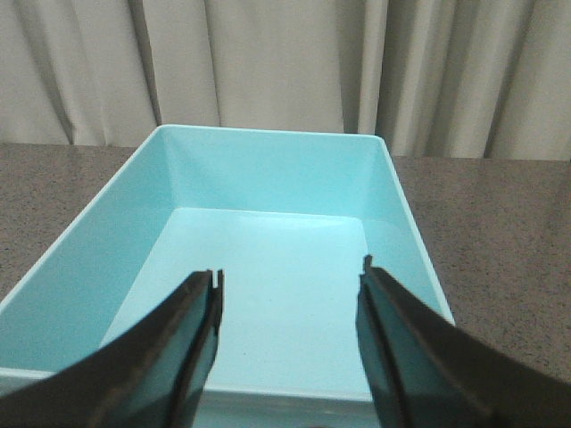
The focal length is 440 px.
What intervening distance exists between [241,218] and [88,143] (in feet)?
1.059

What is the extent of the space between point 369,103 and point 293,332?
39.7 cm

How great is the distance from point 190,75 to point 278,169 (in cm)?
22.0

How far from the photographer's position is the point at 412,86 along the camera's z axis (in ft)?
2.082

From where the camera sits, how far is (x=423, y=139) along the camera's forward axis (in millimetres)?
692

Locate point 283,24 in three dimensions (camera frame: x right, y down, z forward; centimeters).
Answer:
(-0.4, -22.5, 58.2)

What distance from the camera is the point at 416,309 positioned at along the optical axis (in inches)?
3.56

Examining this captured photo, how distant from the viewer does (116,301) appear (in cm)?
36.1

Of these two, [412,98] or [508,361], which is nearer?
[508,361]

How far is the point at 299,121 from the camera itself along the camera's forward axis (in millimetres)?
649

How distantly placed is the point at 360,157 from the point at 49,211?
355 millimetres

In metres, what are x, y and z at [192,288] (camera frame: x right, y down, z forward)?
(-0.022, 0.022, 0.103)

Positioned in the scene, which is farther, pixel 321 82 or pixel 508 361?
pixel 321 82

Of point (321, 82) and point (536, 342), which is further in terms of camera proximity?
point (321, 82)

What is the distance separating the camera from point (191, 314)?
0.094 metres

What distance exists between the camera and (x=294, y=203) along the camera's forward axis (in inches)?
19.59

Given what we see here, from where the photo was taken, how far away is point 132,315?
1.184 ft

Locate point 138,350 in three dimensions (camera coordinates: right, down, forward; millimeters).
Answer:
(-26, 27, 76)

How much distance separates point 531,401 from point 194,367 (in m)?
0.065

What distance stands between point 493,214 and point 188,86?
1.408 feet

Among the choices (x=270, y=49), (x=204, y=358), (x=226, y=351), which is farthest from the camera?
(x=270, y=49)

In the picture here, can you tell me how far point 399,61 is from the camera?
0.632 metres

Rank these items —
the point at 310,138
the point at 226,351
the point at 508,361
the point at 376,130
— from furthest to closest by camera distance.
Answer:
the point at 376,130 → the point at 310,138 → the point at 226,351 → the point at 508,361
